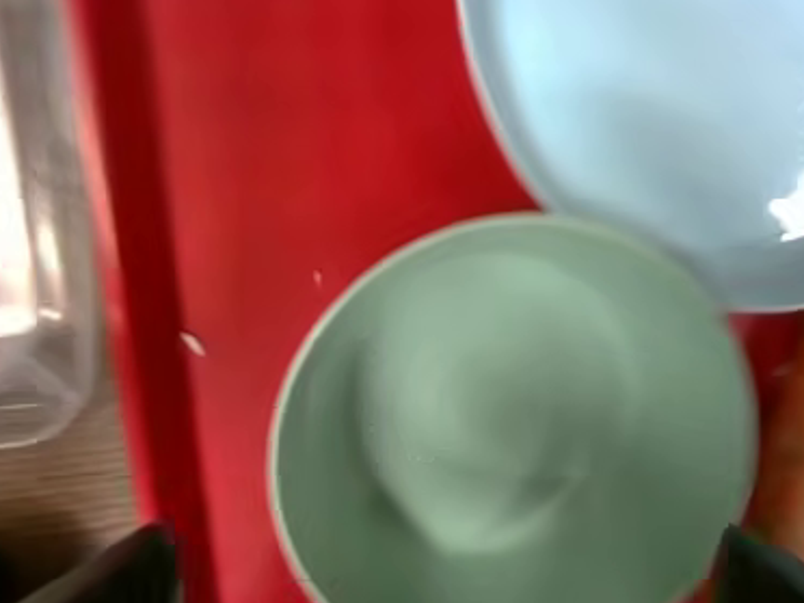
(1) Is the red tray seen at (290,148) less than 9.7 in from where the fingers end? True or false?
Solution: true
